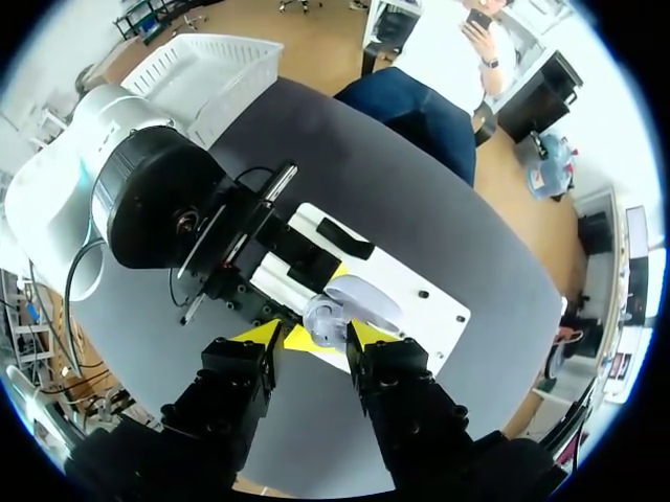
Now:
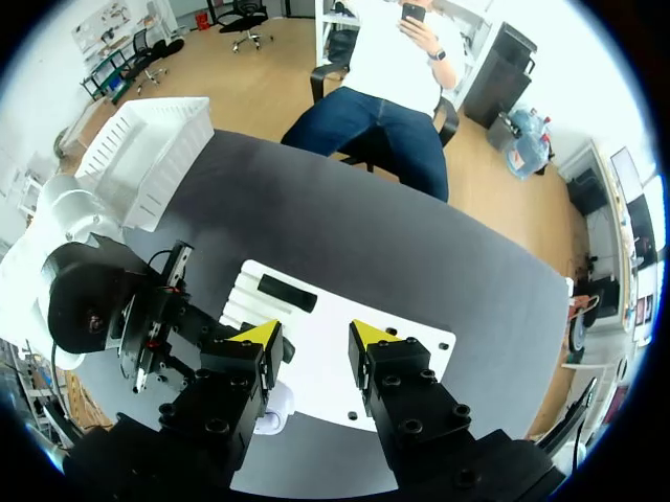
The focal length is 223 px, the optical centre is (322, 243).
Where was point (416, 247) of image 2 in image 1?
[452, 226]
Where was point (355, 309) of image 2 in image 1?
[397, 267]
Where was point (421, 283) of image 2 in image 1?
[451, 259]
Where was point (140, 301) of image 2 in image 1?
[228, 214]
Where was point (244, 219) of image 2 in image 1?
[304, 164]
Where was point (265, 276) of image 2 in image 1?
[325, 219]
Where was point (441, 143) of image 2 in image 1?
[475, 143]
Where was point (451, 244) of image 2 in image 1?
[480, 232]
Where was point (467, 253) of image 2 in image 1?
[490, 244]
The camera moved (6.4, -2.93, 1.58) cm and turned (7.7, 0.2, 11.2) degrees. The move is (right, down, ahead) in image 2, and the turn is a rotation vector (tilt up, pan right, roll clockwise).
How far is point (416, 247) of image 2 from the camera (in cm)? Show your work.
In image 1: (452, 226)
Lens distortion: too large to triangulate
Depth ≈ 28.4 cm
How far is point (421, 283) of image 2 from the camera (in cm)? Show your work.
In image 1: (451, 259)
Lens distortion: too large to triangulate
Depth ≈ 27.0 cm
